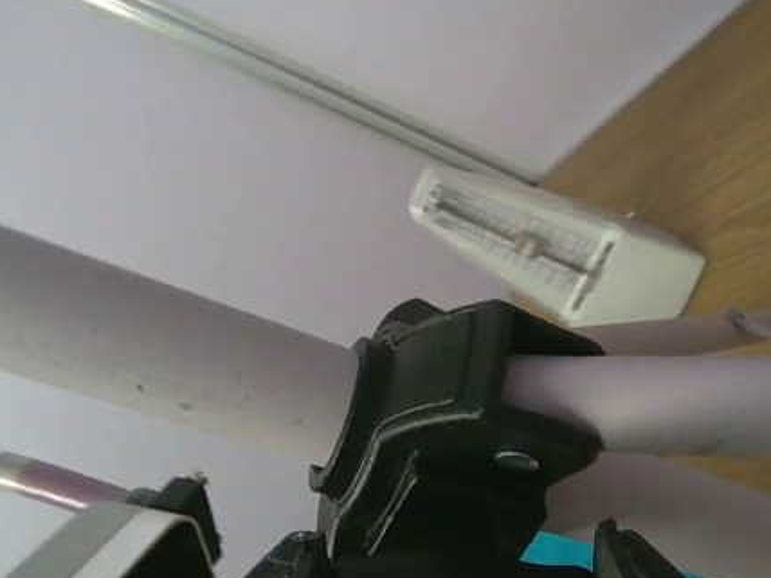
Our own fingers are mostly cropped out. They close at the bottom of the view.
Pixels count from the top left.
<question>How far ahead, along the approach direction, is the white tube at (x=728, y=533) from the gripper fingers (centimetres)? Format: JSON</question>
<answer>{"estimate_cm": 3.1}</answer>
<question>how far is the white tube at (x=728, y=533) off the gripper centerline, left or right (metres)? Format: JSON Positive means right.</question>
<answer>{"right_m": 0.050}</answer>
